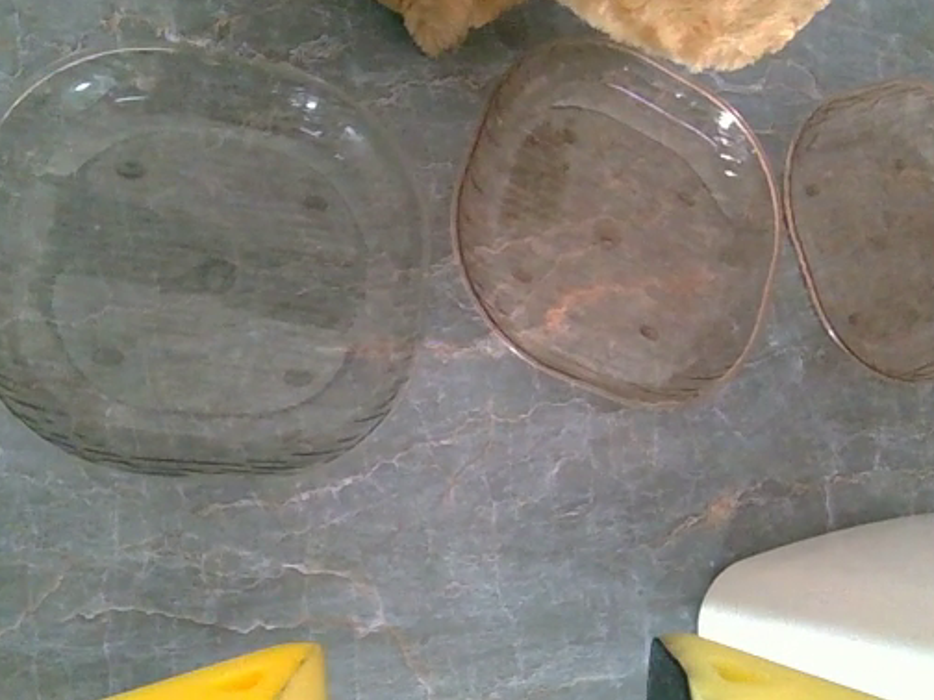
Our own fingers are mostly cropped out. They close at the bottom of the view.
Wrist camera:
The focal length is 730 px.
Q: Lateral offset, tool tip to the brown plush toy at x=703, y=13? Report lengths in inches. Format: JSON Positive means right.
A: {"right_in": 2.5}
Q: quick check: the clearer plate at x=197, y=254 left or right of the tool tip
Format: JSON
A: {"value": "left"}
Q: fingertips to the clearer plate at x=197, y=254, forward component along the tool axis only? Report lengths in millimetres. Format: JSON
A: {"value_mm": 182}
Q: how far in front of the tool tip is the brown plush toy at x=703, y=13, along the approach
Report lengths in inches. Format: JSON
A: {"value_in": 6.8}
